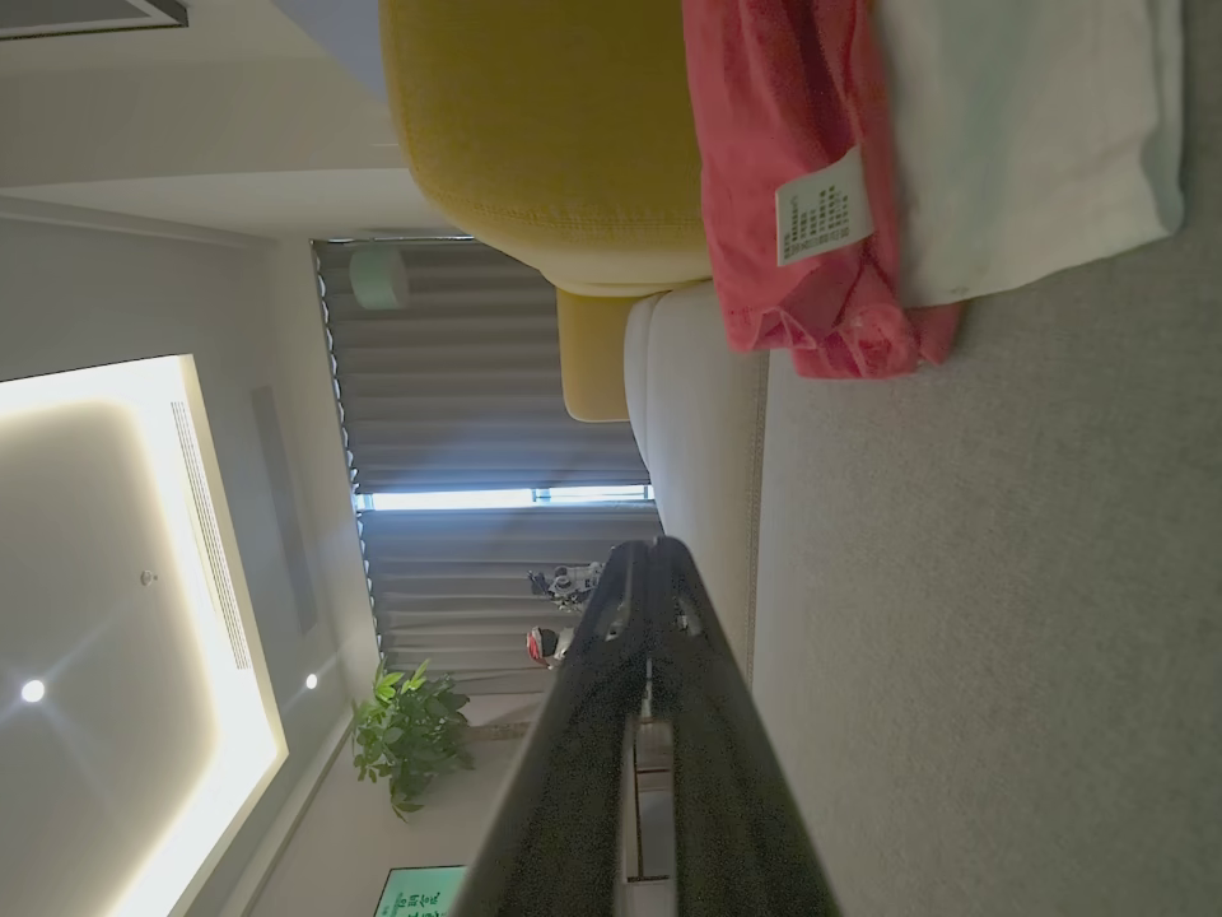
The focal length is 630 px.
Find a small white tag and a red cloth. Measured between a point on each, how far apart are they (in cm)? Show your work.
Small white tag: pixel (826, 220), depth ≈ 18.1 cm
Red cloth: pixel (787, 80), depth ≈ 17.4 cm
Offset in the image plane ≈ 3.9 cm
Depth offset = 18.1 - 17.4 = 0.7 cm
Distance = √(offset in the image plane² + depth offset²) = √(3.9² + 0.7²) = 4.0 cm
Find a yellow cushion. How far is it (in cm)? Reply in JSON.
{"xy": [537, 87], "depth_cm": 49.2}
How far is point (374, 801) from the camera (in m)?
3.449
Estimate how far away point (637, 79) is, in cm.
49.5
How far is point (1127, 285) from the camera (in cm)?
13.3
